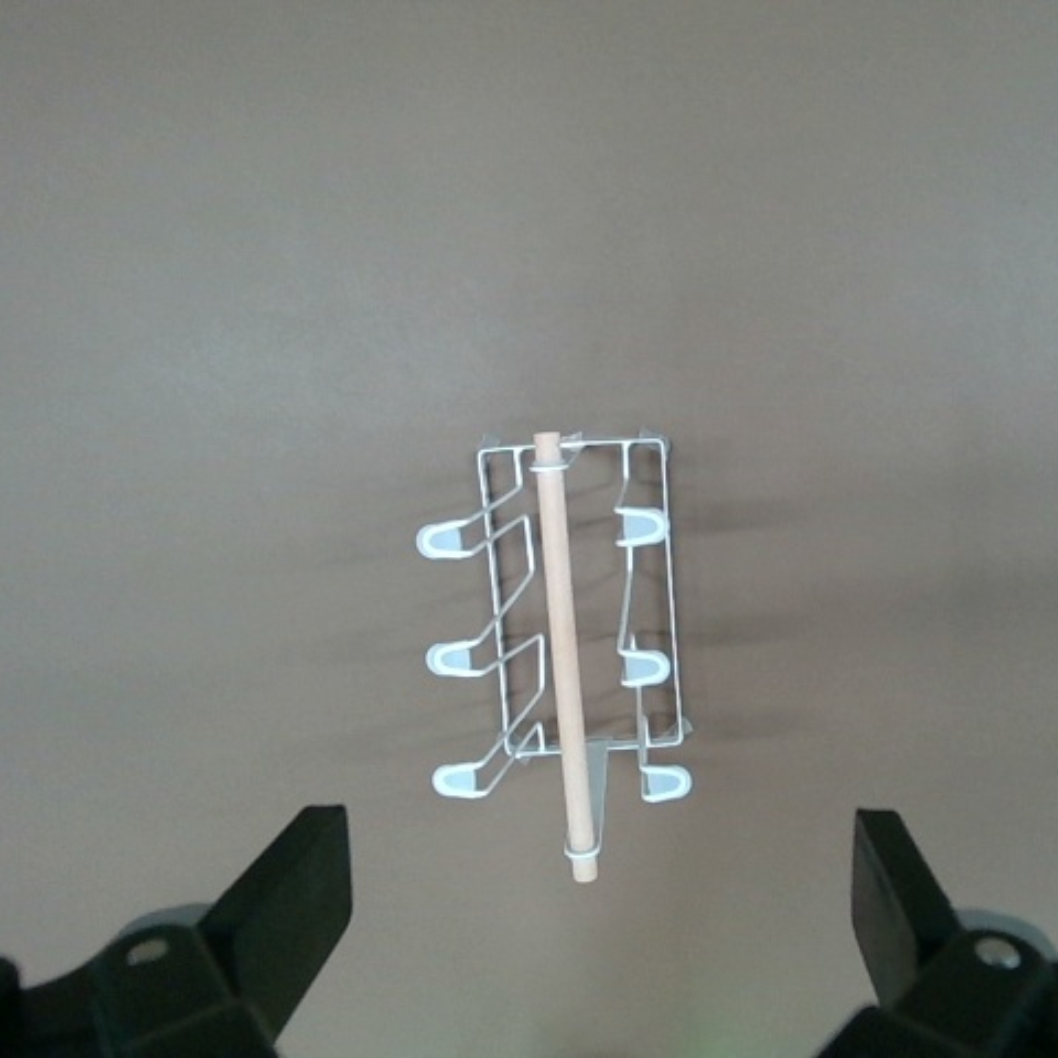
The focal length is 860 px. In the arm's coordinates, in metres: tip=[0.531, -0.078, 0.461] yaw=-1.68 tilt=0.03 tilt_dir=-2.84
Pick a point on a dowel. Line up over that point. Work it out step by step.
Dowel: at (547, 441)
Spot straight below the gripper: (633, 553)
Gap right in the image ≈ -0.040 m
Gap up in the image ≈ 0.081 m
Image right, in the arm's axes = (cos(yaw), sin(yaw)) = (cos(-1.68), sin(-1.68)) = (-0.109, -0.994)
Image up, in the arm's axes = (-sin(yaw), cos(yaw)) = (0.994, -0.109)
Move = gap right * image right + gap up * image up = -0.040 * (-0.109, -0.994) + 0.081 * (0.994, -0.109) = (0.085, 0.031) m
Target = tip + move = (0.531, -0.078) + (0.085, 0.031) = (0.616, -0.047) m
Length of the move = sqrt(0.085^2 + 0.031^2) = 0.090 m
Lined up already (within 0.02 m)? 0.090 >= 0.02, so no
